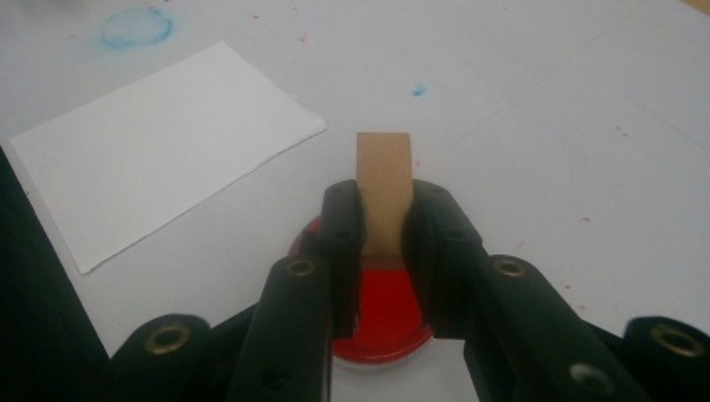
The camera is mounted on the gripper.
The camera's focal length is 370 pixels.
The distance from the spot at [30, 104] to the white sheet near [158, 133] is 3.3 in.
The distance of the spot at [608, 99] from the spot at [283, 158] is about 9.2 in.
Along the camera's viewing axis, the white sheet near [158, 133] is 8.6 in out.
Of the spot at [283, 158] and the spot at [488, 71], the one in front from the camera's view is the spot at [283, 158].
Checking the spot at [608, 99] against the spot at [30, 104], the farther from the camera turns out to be the spot at [608, 99].
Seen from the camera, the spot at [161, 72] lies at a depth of 9.5 in.
